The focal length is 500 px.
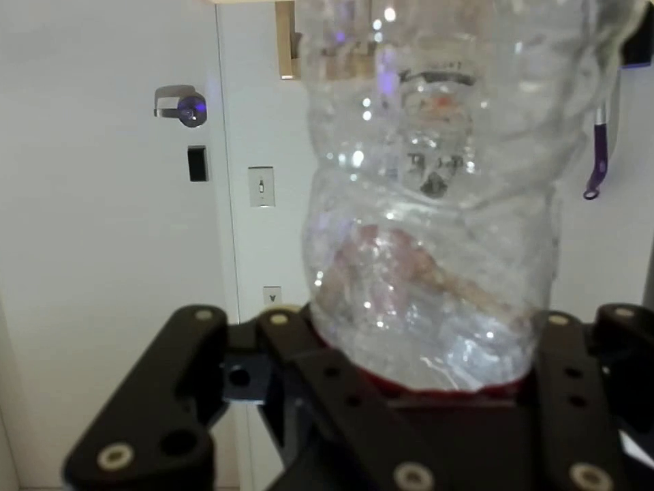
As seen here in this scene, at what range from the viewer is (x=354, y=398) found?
87mm

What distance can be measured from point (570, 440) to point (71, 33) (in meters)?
1.65

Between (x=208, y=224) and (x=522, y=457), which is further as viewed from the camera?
(x=208, y=224)

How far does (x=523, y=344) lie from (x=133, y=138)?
1557 mm

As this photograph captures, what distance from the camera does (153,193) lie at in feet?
5.06

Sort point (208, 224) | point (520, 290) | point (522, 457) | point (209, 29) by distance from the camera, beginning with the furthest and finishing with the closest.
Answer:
1. point (208, 224)
2. point (209, 29)
3. point (520, 290)
4. point (522, 457)

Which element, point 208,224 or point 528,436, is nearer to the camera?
point 528,436

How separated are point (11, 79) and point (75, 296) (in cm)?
70.8

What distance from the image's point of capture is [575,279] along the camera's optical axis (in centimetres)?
151.5

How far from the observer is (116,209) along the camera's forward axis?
1560 millimetres

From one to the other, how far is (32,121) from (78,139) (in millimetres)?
145

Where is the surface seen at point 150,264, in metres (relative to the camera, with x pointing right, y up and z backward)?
(-0.583, -0.064, -1.616)

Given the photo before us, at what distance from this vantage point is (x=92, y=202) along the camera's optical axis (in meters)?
1.55

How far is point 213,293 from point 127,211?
1.253ft

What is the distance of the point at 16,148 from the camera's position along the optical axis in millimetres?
1495

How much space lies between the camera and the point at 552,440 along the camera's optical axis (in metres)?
0.08

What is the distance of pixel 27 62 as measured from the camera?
1.41 metres

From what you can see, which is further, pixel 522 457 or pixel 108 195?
pixel 108 195

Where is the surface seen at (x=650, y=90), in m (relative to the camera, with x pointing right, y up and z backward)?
(0.763, 0.367, -1.238)

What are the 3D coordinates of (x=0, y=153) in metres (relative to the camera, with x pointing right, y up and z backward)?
(-1.021, 0.287, -1.498)

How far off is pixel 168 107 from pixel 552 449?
152.4cm

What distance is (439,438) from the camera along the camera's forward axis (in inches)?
3.52

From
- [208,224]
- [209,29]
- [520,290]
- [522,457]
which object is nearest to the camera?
[522,457]
